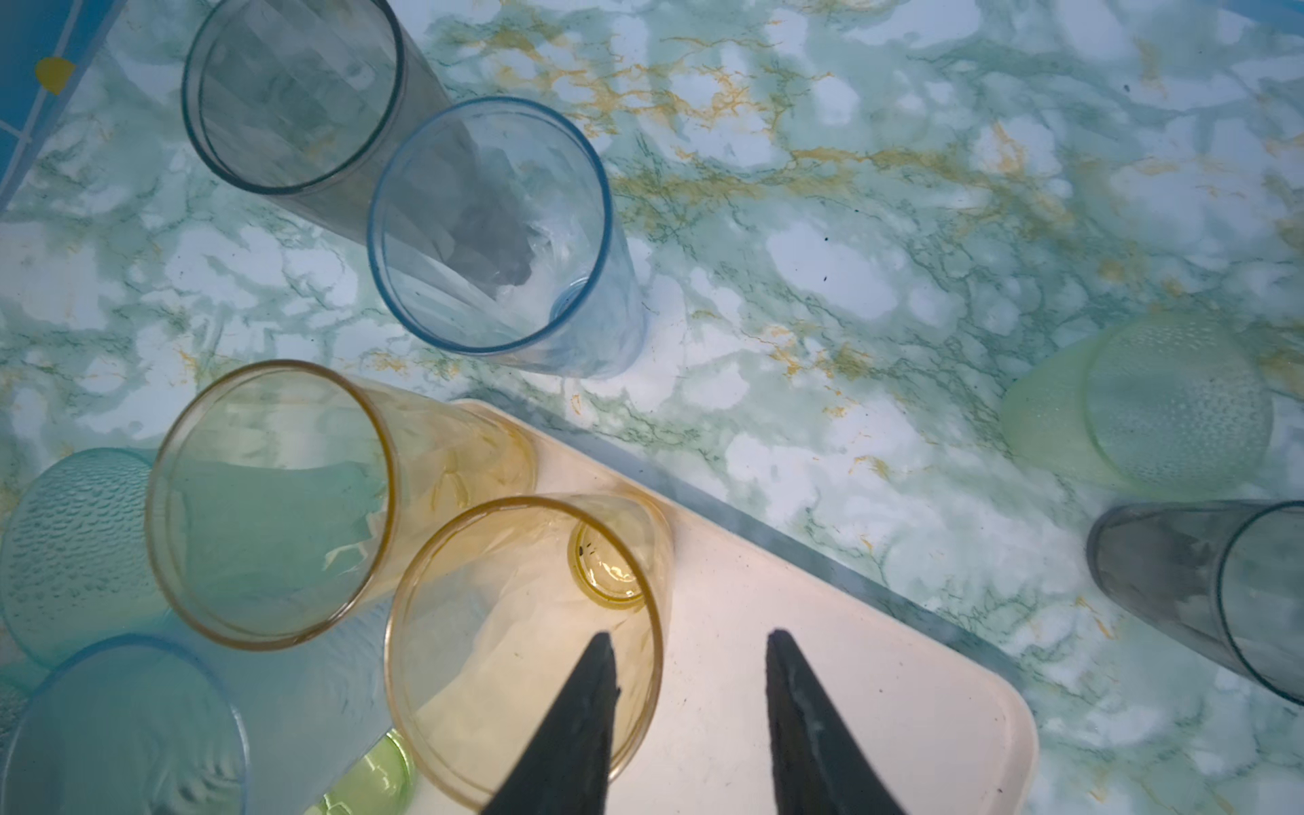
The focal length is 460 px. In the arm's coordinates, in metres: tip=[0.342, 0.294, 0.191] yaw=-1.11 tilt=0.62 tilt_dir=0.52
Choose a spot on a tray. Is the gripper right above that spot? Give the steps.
Tray: pixel (816, 680)
Where the gripper would land: (691, 541)
Error right in the image ≈ 0.024 m
Error up in the image ≈ 0.001 m
Image right, in the arm's axes = (cos(yaw), sin(yaw)) = (cos(-1.11), sin(-1.11)) = (0.445, -0.896)
Image up, in the arm's axes = (-sin(yaw), cos(yaw)) = (0.896, 0.445)
Move = error right × image right + error up × image up = 0.024 × (0.445, -0.896) + 0.001 × (0.896, 0.445) = (0.012, -0.021) m
Target = tip + move = (0.342, 0.294) + (0.012, -0.021) = (0.354, 0.273) m
Length of the move = √(0.012² + (-0.021)²) = 0.024 m
Lined up (within 0.02 m)? 0.024 ≥ 0.02, so no
